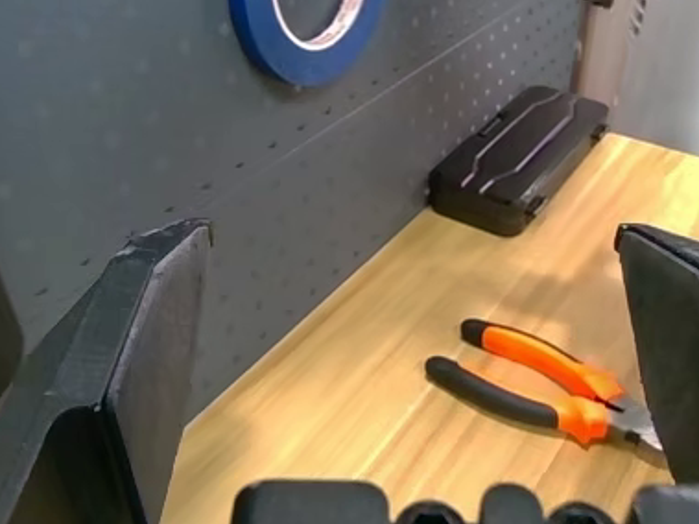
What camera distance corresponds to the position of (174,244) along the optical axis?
0.369 feet

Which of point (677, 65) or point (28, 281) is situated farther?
point (677, 65)

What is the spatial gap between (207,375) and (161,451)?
0.318m

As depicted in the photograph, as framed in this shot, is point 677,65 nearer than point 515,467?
No

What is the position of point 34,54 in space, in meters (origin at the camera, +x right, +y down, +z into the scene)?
(-0.114, -0.075, 0.260)

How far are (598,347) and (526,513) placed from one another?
1.346 ft

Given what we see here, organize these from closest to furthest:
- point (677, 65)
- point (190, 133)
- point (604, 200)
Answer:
point (190, 133) < point (604, 200) < point (677, 65)

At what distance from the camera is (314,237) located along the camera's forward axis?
453 millimetres

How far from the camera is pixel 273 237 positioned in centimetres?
41.9

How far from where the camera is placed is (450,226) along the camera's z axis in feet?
1.810

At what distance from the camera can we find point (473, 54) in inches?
21.62

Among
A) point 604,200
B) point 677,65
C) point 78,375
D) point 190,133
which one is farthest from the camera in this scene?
point 677,65

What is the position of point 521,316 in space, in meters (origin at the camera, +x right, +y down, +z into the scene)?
(0.110, 0.034, 0.472)

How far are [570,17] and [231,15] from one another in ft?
1.593

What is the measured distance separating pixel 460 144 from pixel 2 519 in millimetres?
542

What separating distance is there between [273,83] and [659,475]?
282 millimetres

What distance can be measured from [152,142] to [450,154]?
30.6cm

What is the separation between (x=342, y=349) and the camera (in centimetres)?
45.6

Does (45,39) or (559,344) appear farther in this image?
(559,344)

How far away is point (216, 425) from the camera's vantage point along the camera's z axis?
414 millimetres

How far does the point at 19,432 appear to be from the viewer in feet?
0.254

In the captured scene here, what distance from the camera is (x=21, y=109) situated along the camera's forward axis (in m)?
0.264

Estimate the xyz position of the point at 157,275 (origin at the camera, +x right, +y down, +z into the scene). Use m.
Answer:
(-0.027, 0.002, 0.103)
